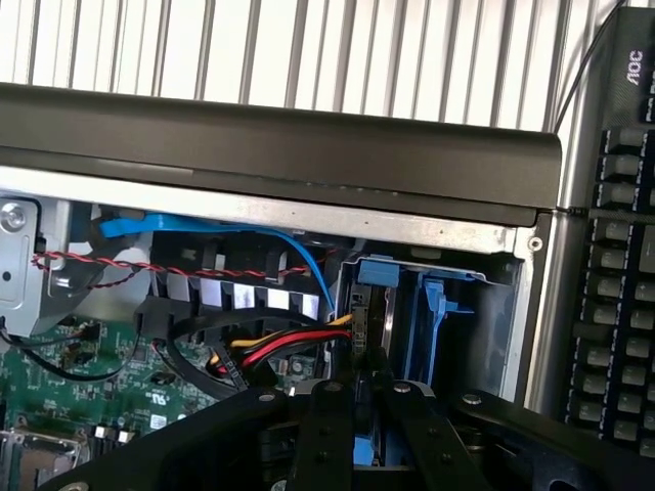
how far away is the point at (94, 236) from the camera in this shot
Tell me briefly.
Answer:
The depth of the point at (94, 236) is 0.197 metres.
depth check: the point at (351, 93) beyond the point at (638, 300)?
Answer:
Yes
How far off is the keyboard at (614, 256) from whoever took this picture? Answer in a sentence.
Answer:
From the viewpoint of this photo, the keyboard at (614, 256) is 0.267 metres away.
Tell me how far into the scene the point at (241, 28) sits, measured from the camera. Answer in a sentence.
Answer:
Along the camera's viewing axis, the point at (241, 28) is 0.339 metres out.
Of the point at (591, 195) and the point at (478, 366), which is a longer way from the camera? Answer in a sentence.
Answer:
Between the point at (591, 195) and the point at (478, 366), the object deeper in the scene is the point at (591, 195).
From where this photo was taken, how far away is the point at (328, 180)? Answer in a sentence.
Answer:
The camera sees the point at (328, 180) at a depth of 0.152 metres.
